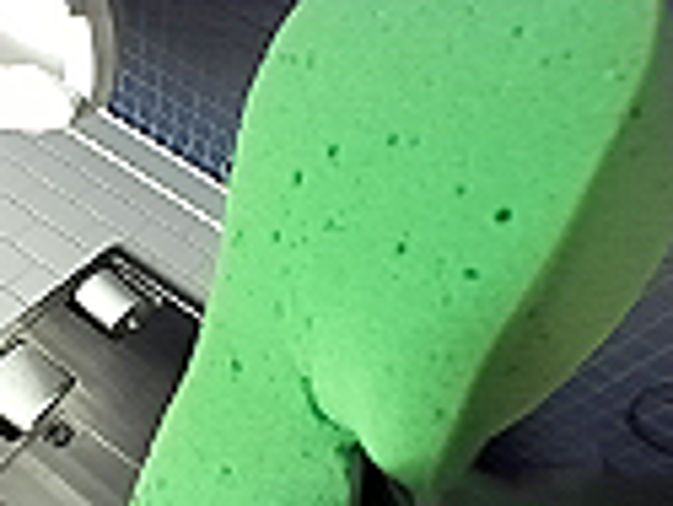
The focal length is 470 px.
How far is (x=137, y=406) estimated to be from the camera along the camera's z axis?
0.78 metres

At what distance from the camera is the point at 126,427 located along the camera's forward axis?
752 millimetres

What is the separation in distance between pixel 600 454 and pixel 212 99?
109.0cm

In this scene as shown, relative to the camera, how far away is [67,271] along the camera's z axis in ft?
2.96

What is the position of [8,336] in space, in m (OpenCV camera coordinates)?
(-0.567, 0.144, 0.776)

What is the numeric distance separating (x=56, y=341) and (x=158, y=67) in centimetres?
60.7

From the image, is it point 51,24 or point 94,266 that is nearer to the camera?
point 51,24

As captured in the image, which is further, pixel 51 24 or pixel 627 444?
pixel 627 444

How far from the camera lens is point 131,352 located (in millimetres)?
830

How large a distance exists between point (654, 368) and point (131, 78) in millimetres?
1199

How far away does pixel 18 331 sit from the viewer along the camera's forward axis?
790 millimetres

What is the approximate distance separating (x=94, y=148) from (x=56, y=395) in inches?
24.81

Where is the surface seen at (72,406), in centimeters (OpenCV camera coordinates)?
(-43.6, 25.4, 74.9)

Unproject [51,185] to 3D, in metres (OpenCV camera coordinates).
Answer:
(-0.638, -0.151, 1.015)

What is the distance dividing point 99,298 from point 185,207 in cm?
30.5

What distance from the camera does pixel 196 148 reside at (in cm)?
109.2

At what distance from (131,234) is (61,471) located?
1.580ft

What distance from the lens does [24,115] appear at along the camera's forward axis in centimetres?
61.4

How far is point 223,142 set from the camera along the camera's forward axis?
1.05 m

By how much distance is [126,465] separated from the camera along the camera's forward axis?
2.360 feet

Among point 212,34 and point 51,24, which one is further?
point 212,34
